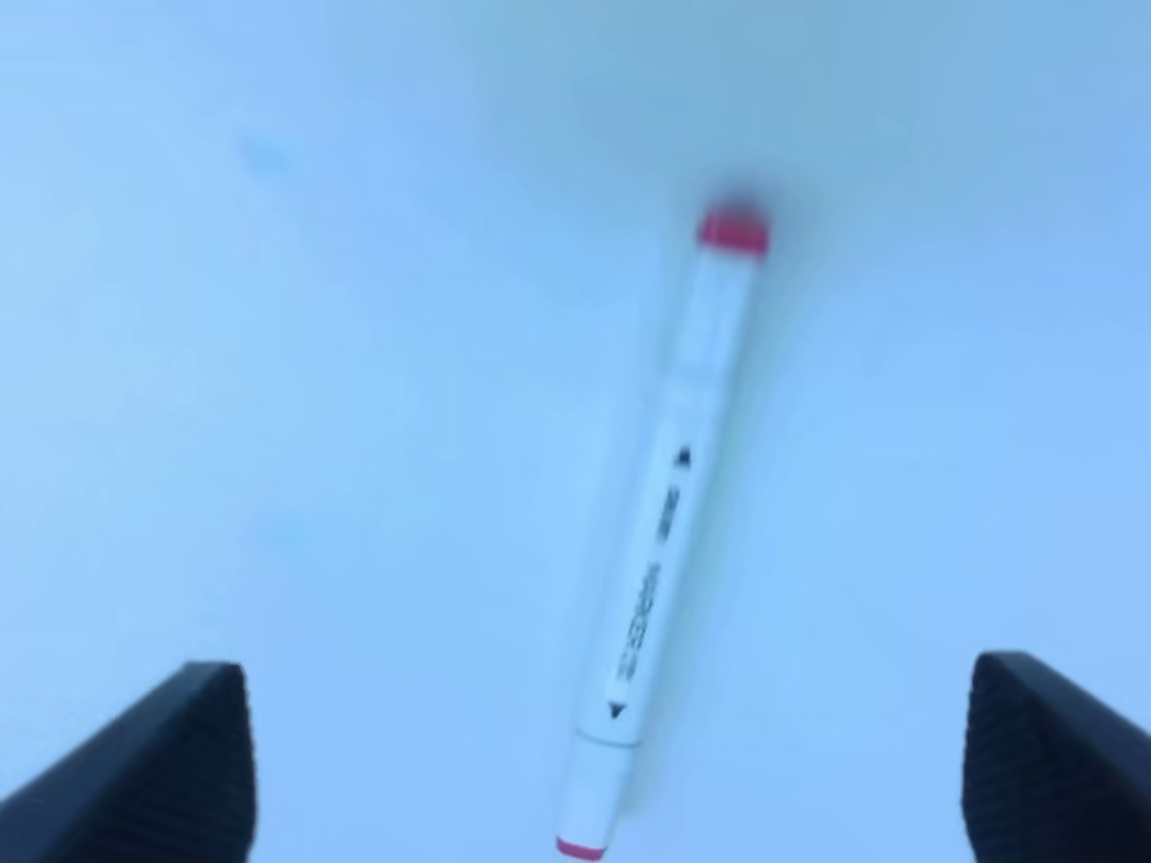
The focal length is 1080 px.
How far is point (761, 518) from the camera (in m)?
0.247
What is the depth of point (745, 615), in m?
0.257
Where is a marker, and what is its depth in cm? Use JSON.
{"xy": [673, 468], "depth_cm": 23.1}
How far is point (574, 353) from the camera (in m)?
0.232
